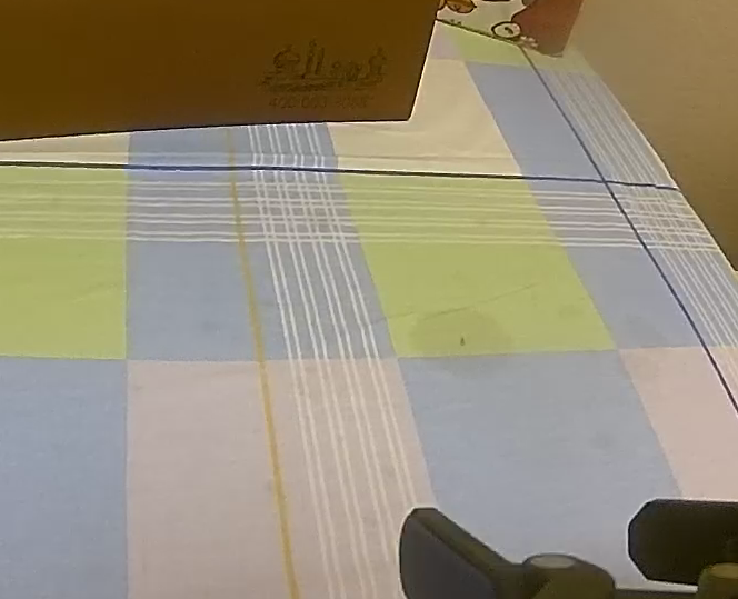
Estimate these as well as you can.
Q1. I need to know: is the spot at pixel (361, 233) over 25 cm from the camera? Yes or no?
A1. Yes.

Q2. What distance separates the spot at pixel (502, 218) from the spot at pixel (187, 563)? (in centimeters)
A2. 34.5 cm.

Q3. Depth reading at the spot at pixel (502, 218)? (in centimeters)
A3. 58.3 cm.

